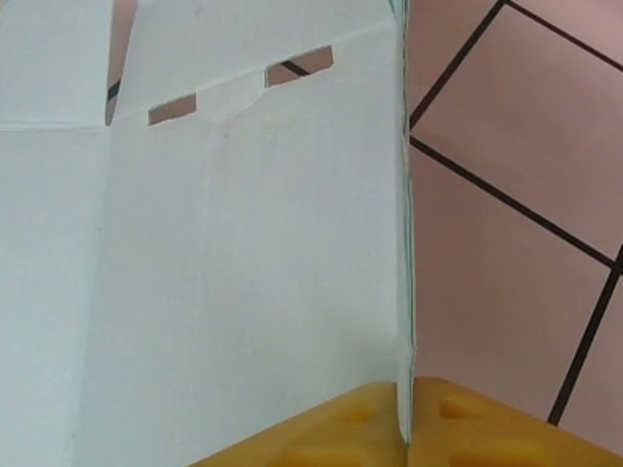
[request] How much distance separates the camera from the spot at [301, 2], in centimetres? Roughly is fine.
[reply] 15 centimetres
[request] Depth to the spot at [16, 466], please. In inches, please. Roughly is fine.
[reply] 7 inches
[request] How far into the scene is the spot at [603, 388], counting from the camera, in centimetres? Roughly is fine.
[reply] 21 centimetres
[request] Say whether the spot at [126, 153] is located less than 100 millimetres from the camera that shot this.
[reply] no
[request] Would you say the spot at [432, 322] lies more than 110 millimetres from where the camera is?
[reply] yes
